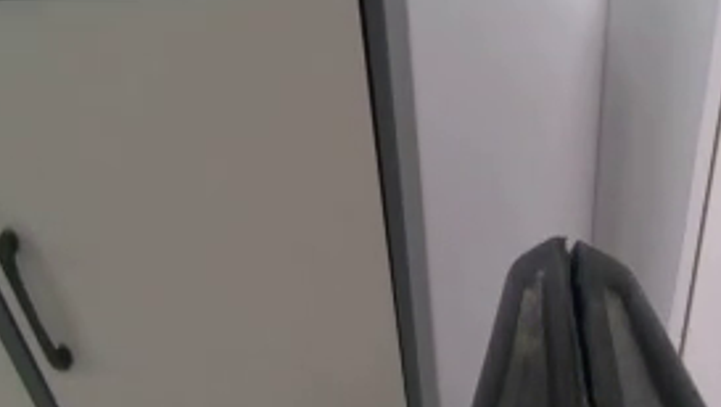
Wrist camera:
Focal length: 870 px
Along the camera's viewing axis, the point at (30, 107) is 0.41 m out.
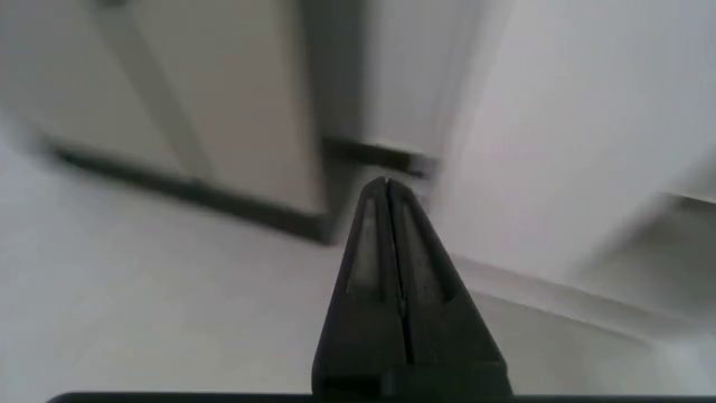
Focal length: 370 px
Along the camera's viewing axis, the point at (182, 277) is 0.70 m out.
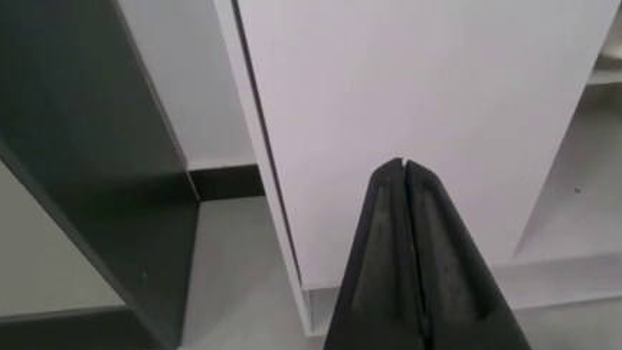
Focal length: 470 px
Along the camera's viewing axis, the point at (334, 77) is 0.26 m out.
